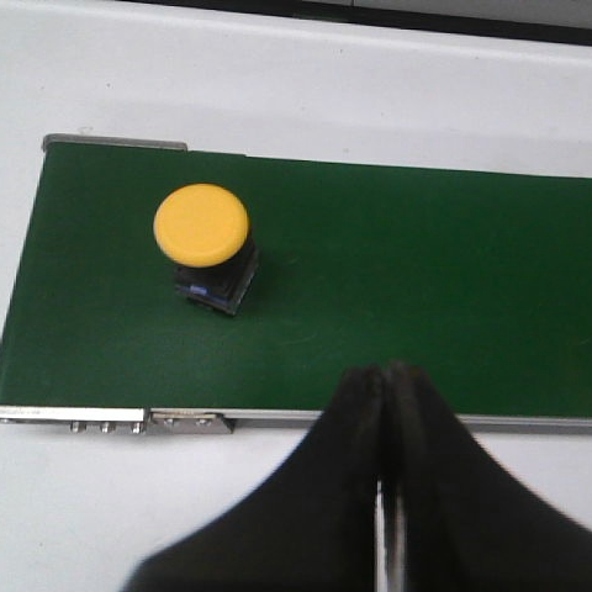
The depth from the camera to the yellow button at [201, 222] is twenty-six centimetres.
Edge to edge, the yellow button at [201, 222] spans four centimetres.
